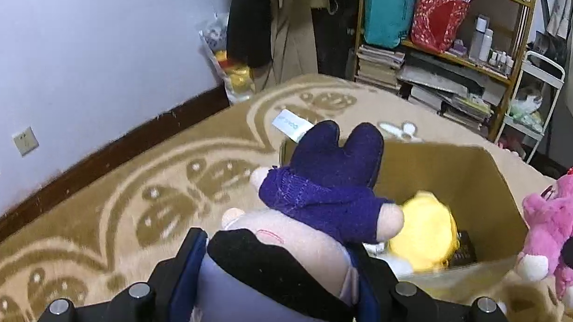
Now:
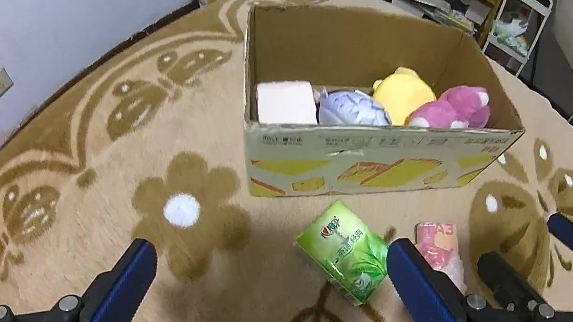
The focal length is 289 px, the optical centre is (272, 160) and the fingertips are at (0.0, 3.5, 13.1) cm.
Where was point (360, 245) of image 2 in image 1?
out of view
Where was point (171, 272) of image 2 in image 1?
out of view
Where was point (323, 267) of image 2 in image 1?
out of view
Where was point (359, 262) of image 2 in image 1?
out of view
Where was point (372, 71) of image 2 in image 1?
[392, 194]
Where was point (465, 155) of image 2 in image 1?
[474, 278]
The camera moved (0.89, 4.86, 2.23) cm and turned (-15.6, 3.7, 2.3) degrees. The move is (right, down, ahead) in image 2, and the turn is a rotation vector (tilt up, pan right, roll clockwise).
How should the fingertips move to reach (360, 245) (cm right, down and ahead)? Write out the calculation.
In image 1: out of view, so can't triangulate
Depth by eye ≈ 21.2 cm
Right of the camera ≈ 6.9 cm
Down from the camera ≈ 6.7 cm
From the fingertips = (right, down, depth) - fingertips = (6.9, 6.7, 21.2) - (0.0, 3.5, 13.1) = (6.9, 3.2, 8.1) cm
Between the fingers? no
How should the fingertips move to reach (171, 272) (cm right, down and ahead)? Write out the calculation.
In image 1: out of view, so can't triangulate
Depth by eye ≈ 21.6 cm
Right of the camera ≈ -8.4 cm
Down from the camera ≈ 9.3 cm
From the fingertips = (right, down, depth) - fingertips = (-8.4, 9.3, 21.6) - (0.0, 3.5, 13.1) = (-8.4, 5.8, 8.5) cm
Between the fingers? no
